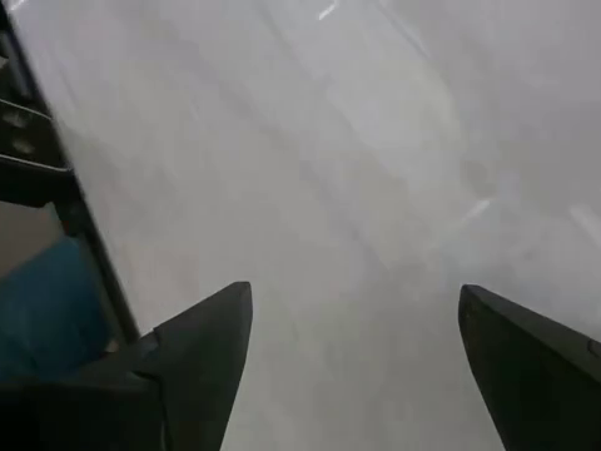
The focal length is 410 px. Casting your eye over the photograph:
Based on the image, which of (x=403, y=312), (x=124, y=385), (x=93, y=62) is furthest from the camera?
(x=93, y=62)

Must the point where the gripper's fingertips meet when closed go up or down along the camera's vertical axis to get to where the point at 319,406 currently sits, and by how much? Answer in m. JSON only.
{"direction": "down", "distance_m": 0.048}

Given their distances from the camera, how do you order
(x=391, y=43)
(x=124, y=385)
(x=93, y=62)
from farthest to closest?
(x=93, y=62), (x=391, y=43), (x=124, y=385)

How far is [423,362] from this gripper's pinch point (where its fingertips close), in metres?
0.049

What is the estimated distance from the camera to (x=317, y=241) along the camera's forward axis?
16.2 centimetres

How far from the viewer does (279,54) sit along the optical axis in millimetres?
187

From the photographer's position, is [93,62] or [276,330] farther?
[93,62]

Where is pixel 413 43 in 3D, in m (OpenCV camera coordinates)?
(0.046, -0.074, 0.161)

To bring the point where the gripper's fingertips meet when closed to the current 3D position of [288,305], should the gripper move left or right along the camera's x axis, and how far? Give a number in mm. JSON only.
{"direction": "left", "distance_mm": 21}

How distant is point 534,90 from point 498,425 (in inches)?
4.47

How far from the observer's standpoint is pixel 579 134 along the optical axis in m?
0.130

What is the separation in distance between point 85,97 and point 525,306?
0.802 ft

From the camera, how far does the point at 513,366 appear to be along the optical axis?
3.09 inches

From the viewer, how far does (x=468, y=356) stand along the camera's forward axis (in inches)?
3.84

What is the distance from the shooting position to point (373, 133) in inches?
6.33

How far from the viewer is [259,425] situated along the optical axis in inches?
6.20

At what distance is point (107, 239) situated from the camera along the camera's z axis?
0.682 ft

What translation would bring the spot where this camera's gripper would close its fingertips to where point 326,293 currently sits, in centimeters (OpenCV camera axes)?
(-0.6, 0.8, 4.8)

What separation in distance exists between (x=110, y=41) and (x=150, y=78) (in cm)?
4.5

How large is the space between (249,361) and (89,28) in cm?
21.9

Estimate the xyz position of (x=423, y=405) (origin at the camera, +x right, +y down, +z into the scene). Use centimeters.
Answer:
(4.2, 6.1, 13.5)

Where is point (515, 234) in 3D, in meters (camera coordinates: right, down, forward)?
(0.073, 0.003, 0.133)

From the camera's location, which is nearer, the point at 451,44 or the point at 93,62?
the point at 451,44

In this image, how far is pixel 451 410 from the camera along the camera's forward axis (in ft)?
0.430

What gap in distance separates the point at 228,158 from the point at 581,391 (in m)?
0.159

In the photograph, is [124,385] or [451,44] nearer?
[124,385]

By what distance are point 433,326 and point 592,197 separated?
0.067m
